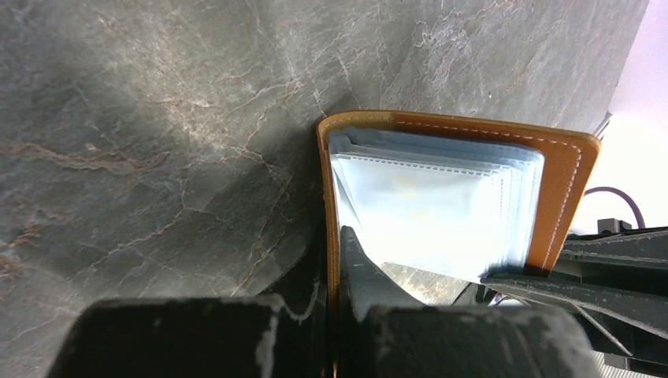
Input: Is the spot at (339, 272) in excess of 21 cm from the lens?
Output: no
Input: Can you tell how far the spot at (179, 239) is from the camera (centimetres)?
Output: around 10.5 cm
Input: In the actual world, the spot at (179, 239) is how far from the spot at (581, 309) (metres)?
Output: around 0.167 m
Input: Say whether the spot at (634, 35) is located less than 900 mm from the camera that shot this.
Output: yes
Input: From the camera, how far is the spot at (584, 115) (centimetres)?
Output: around 42.3 cm
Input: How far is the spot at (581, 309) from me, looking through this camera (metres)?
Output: around 0.150 m
